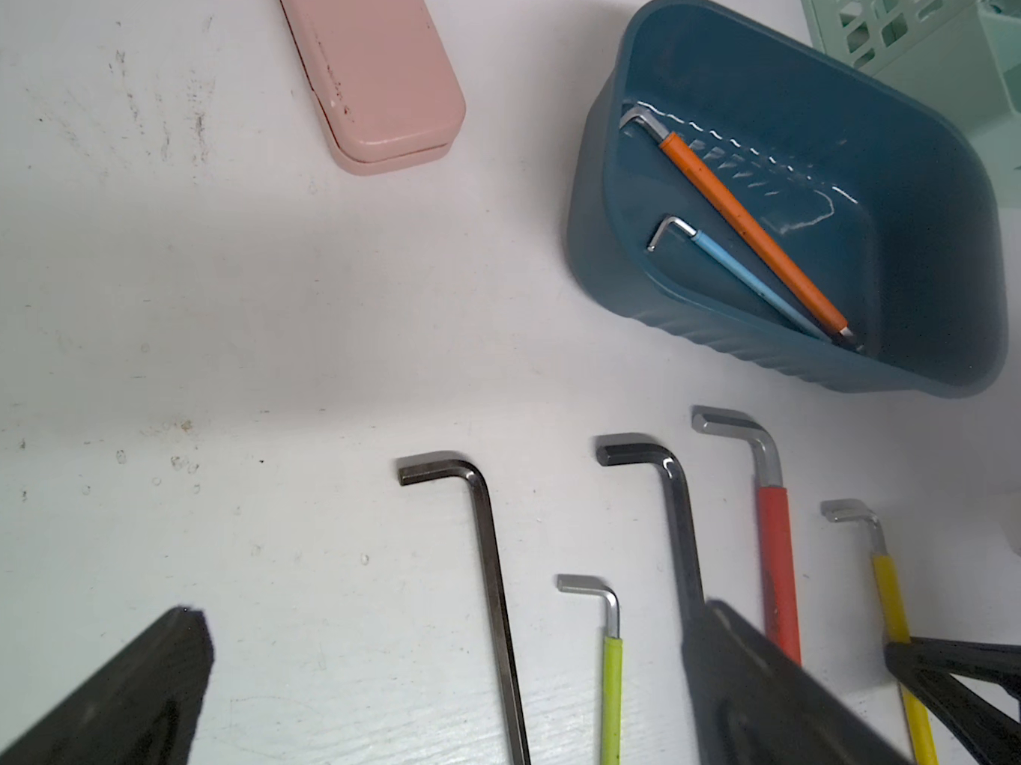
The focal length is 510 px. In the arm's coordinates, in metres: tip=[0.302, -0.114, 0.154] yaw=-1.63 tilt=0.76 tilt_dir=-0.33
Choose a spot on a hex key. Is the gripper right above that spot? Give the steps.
Hex key: pixel (456, 468)
Spot straight below the gripper: (372, 543)
Error right in the picture ≈ 0.038 m
Error up in the picture ≈ 0.031 m
Picture right, in the arm's axes = (cos(yaw), sin(yaw)) = (cos(-1.63), sin(-1.63)) = (-0.059, -0.998)
Picture up, in the arm's axes = (-sin(yaw), cos(yaw)) = (0.998, -0.059)
Move = error right × picture right + error up × picture up = 0.038 × (-0.059, -0.998) + 0.031 × (0.998, -0.059) = (0.029, -0.040) m
Target = tip + move = (0.302, -0.114) + (0.029, -0.040) = (0.331, -0.154) m
Distance to move = √(0.029² + (-0.040)²) = 0.049 m
Lined up (within 0.02 m)? 0.049 ≥ 0.02, so no
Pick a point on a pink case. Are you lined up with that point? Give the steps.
Pink case: pixel (366, 37)
Spot straight below the gripper: (372, 543)
Error right in the picture ≈ -0.015 m
Error up in the picture ≈ 0.231 m
Picture right, in the arm's axes = (cos(yaw), sin(yaw)) = (cos(-1.63), sin(-1.63)) = (-0.059, -0.998)
Picture up, in the arm's axes = (-sin(yaw), cos(yaw)) = (0.998, -0.059)
Move = error right × picture right + error up × picture up = -0.015 × (-0.059, -0.998) + 0.231 × (0.998, -0.059) = (0.231, 0.001) m
Target = tip + move = (0.302, -0.114) + (0.231, 0.001) = (0.533, -0.113) m
Distance to move = √(0.231² + 0.001²) = 0.231 m
Lined up (within 0.02 m)? 0.231 ≥ 0.02, so no
